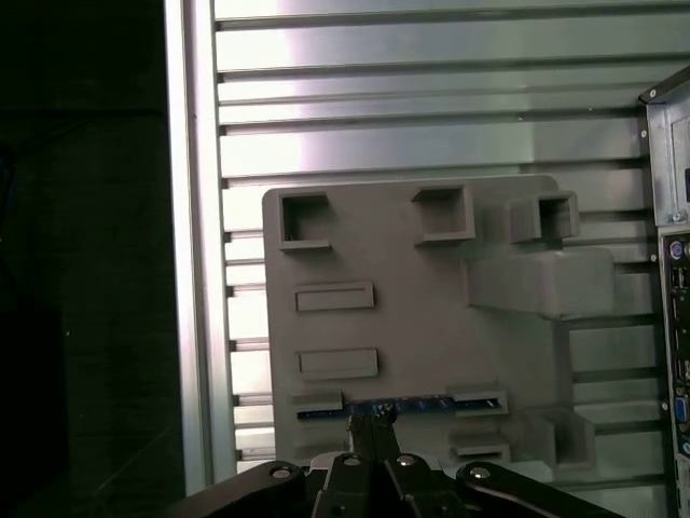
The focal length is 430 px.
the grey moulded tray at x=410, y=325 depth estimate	30.5 cm
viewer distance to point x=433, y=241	27.8 cm
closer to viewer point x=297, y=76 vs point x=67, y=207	point x=297, y=76
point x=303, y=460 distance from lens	29.2 cm
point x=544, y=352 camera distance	30.8 cm
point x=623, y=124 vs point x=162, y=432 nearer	point x=623, y=124
